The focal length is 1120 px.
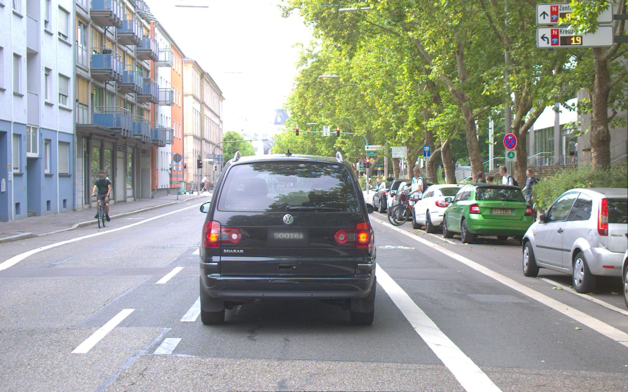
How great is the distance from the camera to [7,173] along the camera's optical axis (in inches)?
1484

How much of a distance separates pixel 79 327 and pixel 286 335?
2.08 meters

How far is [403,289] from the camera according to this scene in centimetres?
1509

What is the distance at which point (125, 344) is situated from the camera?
988 centimetres

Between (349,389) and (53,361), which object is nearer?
(349,389)

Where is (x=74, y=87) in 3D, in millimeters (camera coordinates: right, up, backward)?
(-9994, 4378, -47201)

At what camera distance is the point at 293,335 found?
10626 mm

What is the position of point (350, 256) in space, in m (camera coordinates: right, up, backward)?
(0.36, -0.59, -10.36)

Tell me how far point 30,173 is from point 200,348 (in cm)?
3087

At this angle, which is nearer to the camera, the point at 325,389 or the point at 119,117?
the point at 325,389

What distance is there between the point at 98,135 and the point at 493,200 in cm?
3031

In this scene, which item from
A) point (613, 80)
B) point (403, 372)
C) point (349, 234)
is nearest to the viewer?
point (403, 372)

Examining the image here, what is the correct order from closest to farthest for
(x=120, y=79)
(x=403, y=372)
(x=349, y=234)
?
(x=403, y=372)
(x=349, y=234)
(x=120, y=79)

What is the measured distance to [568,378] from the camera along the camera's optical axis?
866 cm

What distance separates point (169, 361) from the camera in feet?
29.9

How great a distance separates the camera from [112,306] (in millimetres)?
12746

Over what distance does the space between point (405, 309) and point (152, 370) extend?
15.7ft

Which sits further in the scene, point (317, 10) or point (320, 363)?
point (317, 10)

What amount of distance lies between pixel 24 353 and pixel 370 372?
299 centimetres

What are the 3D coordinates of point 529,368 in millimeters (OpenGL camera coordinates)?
(1765, -1425, -9111)

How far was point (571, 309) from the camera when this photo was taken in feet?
44.1

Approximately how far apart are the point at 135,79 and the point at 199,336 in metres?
52.1

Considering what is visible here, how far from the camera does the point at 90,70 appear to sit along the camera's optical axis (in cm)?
5106
